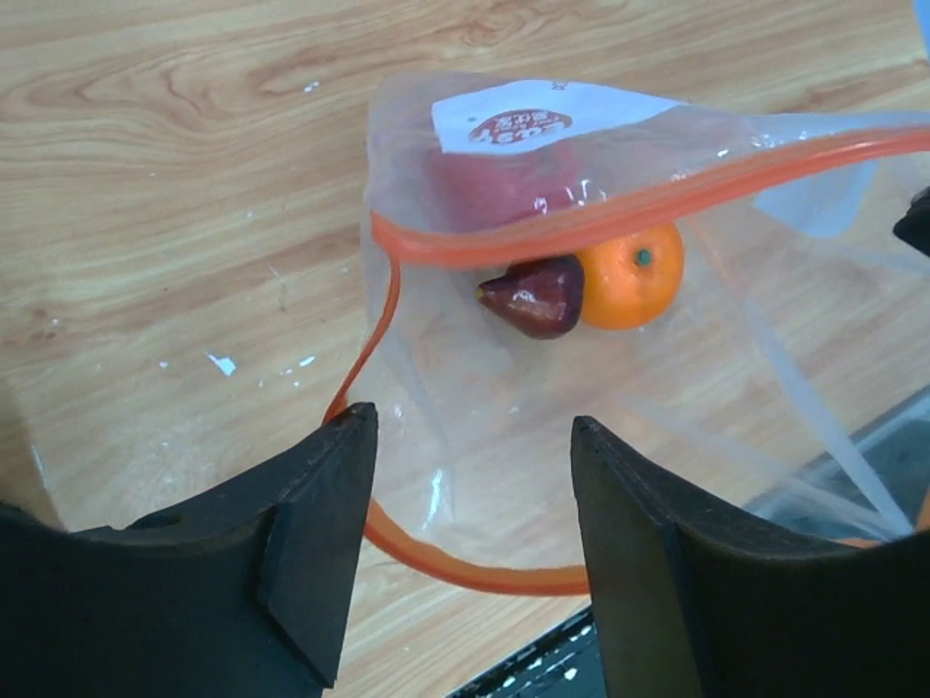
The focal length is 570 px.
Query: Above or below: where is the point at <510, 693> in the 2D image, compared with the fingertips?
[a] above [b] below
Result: [b]
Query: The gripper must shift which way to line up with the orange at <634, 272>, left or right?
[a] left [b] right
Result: [b]
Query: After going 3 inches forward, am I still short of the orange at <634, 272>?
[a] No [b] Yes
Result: [b]
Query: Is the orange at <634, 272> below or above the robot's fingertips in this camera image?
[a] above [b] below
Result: [a]
